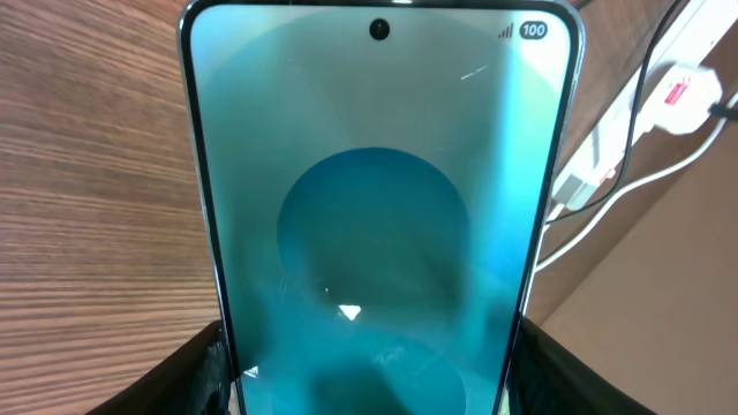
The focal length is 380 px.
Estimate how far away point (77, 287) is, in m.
0.169
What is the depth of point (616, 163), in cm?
36.1
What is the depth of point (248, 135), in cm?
7.0
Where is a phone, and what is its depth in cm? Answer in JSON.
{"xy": [377, 107], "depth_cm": 6.9}
